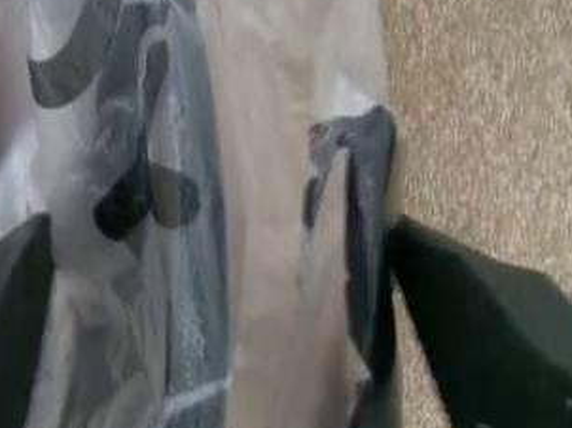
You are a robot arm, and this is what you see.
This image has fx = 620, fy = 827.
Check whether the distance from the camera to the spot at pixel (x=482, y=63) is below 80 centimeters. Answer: Yes
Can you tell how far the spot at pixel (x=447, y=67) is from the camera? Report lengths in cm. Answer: 36.6 centimeters
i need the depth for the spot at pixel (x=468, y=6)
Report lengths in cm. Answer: 37.1 centimeters
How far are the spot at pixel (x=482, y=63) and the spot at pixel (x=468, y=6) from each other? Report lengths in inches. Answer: 1.0 inches
